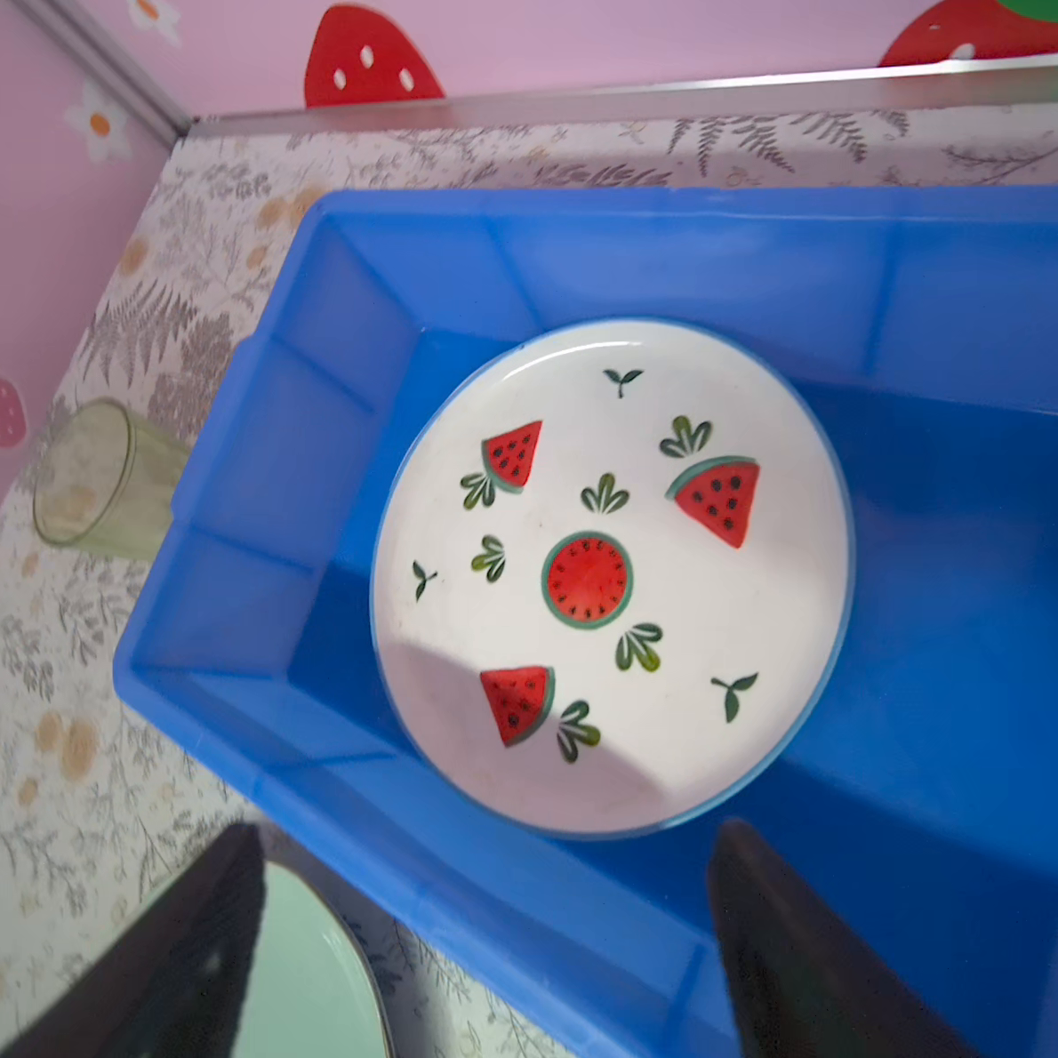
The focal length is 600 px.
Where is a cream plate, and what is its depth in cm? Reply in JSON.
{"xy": [612, 572], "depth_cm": 24.9}
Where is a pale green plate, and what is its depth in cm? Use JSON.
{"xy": [315, 1009], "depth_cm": 28.9}
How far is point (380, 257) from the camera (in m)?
0.313
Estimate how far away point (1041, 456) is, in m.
0.219
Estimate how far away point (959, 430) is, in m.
0.232
